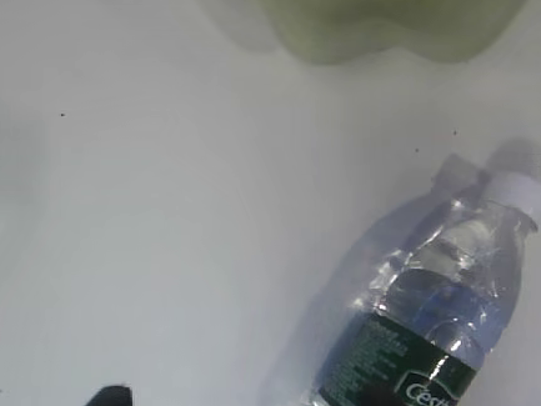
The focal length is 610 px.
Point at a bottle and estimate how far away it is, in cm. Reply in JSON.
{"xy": [437, 309], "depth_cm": 29.6}
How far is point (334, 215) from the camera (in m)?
0.347
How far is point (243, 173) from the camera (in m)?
0.348
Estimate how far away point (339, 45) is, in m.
0.342
